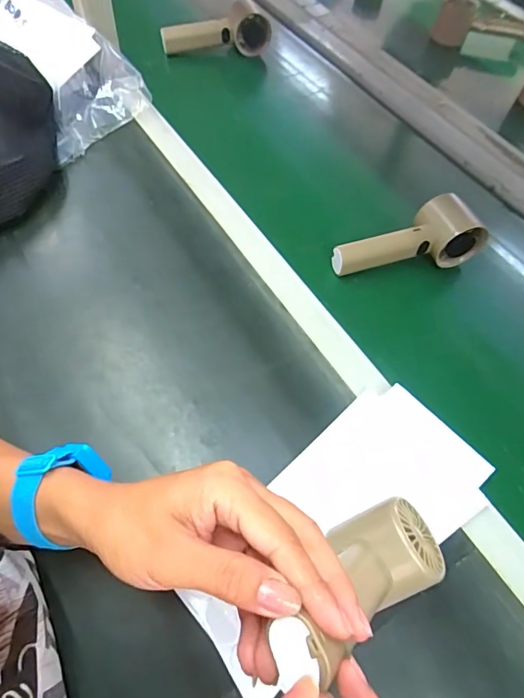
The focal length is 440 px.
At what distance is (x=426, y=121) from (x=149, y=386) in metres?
0.541

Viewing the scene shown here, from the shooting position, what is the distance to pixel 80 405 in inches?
15.17

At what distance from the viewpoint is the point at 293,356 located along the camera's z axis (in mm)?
414

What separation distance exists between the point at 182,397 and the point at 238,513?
0.203m

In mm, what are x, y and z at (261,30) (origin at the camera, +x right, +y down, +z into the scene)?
(0, -481, 670)

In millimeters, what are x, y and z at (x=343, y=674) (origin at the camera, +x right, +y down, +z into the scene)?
(34, 134, 183)

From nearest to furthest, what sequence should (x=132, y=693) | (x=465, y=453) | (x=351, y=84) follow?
(x=132, y=693) < (x=465, y=453) < (x=351, y=84)

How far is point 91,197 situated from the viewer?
0.509 metres

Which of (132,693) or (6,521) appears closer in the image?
(6,521)

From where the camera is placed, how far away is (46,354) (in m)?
0.410

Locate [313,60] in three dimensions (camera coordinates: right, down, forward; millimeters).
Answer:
(80, -447, 688)

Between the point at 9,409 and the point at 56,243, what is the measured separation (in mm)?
189

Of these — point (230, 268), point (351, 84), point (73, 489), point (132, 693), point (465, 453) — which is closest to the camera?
point (73, 489)

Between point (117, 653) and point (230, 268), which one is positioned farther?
point (230, 268)

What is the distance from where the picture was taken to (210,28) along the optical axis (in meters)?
0.642

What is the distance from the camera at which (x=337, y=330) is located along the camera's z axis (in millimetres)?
433

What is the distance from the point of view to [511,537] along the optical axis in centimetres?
33.6

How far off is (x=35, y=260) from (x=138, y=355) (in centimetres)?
16.8

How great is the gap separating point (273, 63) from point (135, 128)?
10.67 inches

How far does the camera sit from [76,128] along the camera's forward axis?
565 millimetres

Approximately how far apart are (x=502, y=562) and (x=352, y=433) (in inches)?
5.56

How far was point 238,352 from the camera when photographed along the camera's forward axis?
1.365 ft

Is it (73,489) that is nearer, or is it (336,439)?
(73,489)
